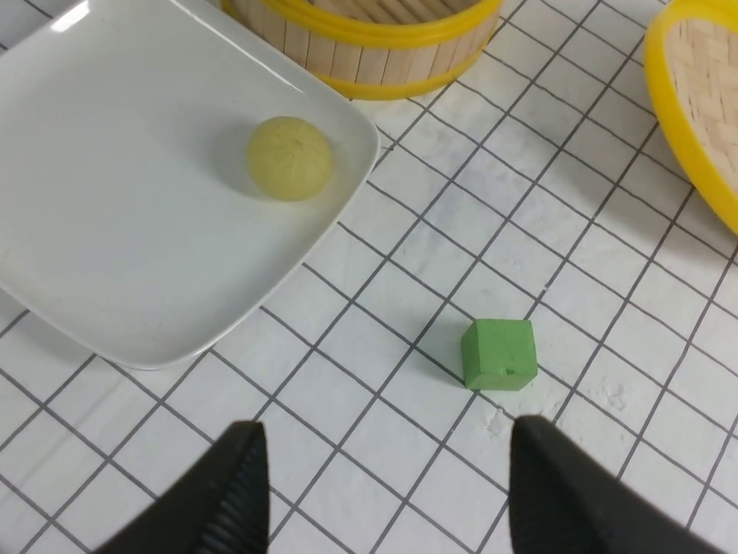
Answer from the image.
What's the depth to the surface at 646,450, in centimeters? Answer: 42.5
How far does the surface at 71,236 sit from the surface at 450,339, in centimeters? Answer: 24.3
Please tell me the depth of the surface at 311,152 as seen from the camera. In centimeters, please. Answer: 43.7
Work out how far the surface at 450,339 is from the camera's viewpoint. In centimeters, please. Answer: 43.9
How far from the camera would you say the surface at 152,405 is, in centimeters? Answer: 39.1
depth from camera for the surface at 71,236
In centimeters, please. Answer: 42.7
